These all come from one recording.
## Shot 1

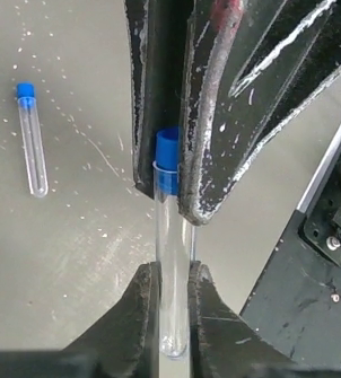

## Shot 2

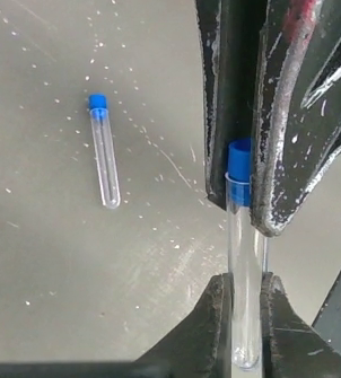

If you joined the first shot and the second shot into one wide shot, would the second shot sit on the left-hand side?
yes
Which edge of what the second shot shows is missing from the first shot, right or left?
left
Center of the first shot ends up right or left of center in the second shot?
right
